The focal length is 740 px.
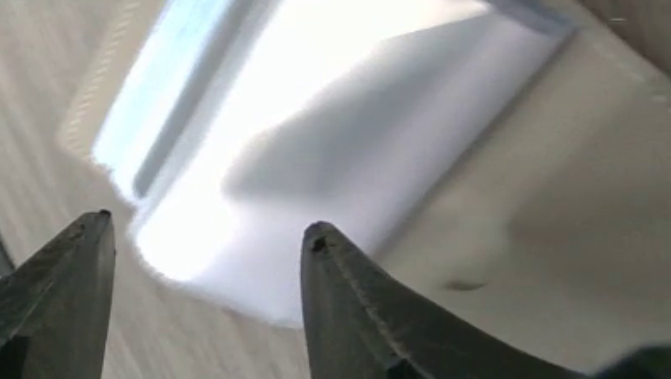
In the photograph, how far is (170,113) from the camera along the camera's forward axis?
0.580 ft

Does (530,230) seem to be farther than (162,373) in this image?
No

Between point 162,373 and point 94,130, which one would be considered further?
point 162,373

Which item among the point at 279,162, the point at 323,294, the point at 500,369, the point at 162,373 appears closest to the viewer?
the point at 500,369

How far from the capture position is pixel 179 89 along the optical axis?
0.17 meters

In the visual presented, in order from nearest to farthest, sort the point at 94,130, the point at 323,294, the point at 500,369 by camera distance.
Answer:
the point at 500,369 < the point at 323,294 < the point at 94,130

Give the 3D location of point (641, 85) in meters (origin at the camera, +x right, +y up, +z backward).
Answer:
(0.059, 0.021, -0.153)

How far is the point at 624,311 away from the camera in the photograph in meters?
0.18

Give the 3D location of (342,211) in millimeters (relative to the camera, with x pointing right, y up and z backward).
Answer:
(1, -5, -172)

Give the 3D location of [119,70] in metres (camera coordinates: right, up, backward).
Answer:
(-0.055, 0.030, -0.182)

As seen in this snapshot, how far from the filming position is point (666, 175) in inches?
6.29

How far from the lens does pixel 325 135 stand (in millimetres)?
163

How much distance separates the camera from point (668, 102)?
0.15 m

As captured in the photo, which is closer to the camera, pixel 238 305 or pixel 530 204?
pixel 530 204

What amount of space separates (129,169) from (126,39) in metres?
0.03

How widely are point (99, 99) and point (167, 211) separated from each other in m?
0.04

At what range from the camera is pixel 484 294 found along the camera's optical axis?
7.21 inches

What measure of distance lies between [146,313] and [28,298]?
0.12 metres

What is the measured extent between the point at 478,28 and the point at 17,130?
5.12 inches

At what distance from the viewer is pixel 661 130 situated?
156 millimetres

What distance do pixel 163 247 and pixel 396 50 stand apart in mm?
80

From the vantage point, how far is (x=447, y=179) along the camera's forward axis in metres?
0.17

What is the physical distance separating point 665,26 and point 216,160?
96mm
